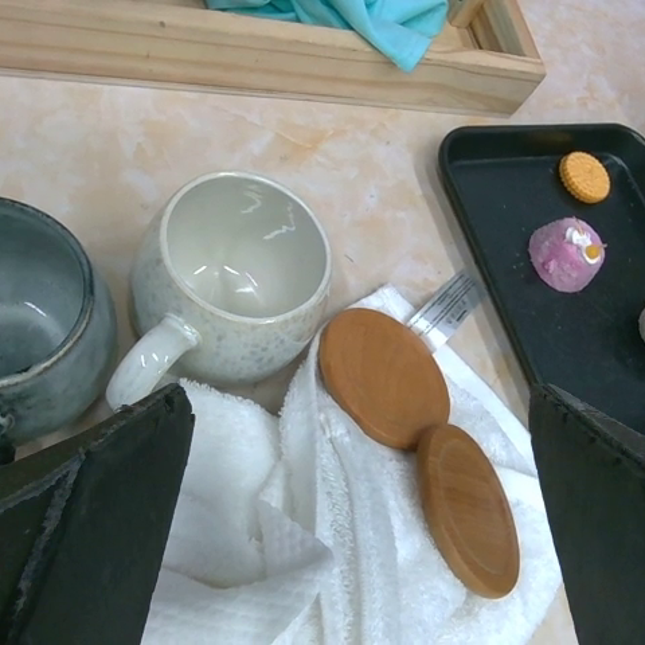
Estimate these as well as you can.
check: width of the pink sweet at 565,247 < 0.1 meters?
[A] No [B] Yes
[B]
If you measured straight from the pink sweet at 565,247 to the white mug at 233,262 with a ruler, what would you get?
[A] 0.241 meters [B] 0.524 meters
[A]
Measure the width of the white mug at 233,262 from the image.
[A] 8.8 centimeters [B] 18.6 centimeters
[A]
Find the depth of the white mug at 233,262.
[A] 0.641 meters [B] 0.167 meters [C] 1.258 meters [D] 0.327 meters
[D]
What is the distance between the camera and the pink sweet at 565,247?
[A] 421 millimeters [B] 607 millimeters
[A]
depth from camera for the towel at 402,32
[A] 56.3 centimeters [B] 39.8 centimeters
[B]
